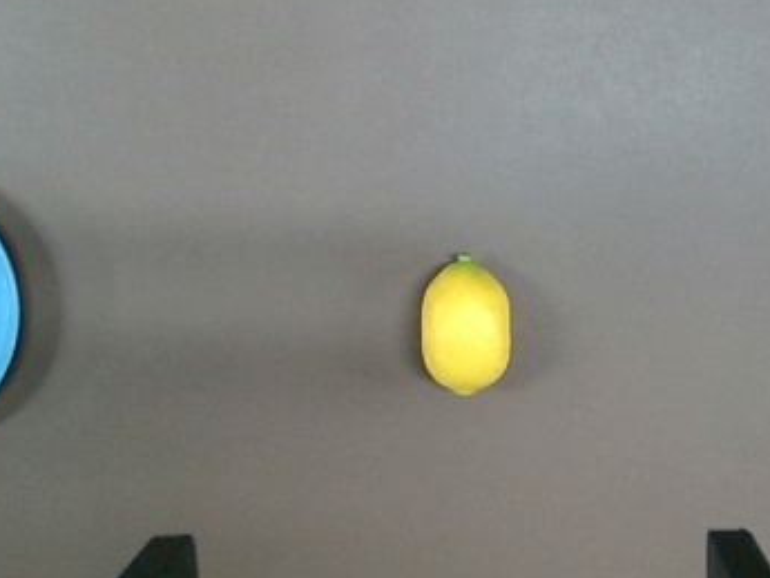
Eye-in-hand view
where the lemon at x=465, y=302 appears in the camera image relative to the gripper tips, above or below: above
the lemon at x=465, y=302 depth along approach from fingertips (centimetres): 38.8
